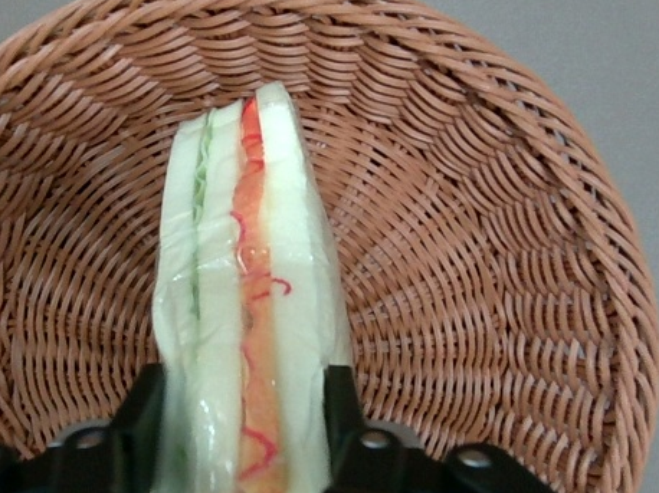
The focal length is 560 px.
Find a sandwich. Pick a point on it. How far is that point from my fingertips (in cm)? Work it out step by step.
Where the fingertips would meet: at (250, 393), depth ≈ 16.3 cm
Sandwich: at (248, 338), depth ≈ 14.8 cm
Forward = object depth - fingertip depth = 14.8 - 16.3 = -1.5 cm
Right of the fingertips ≈ 0.1 cm
Down from the fingertips ≈ -1.9 cm
Straight-line distance = √(forward² + right² + down²) = √((-1.5)² + 0.1² + (-1.9)²) = 2.4 cm
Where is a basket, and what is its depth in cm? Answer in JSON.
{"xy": [504, 295], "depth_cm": 23.8}
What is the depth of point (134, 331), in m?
0.239
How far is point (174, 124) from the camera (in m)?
0.229
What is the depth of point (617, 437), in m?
0.196
